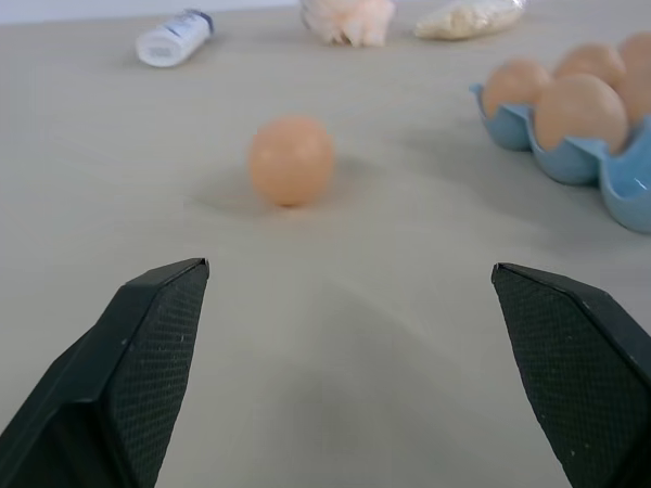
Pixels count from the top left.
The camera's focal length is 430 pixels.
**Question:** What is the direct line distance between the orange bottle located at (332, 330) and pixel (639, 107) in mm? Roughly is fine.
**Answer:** orange bottle not visible

**Question:** The loose egg — depth in mm? Roughly is fine.
**Answer:** approximately 192 millimeters

**Question:** Is the gap between the camera and pixel (301, 137) smaller than 100 millimeters? Answer yes or no.
**Answer:** no

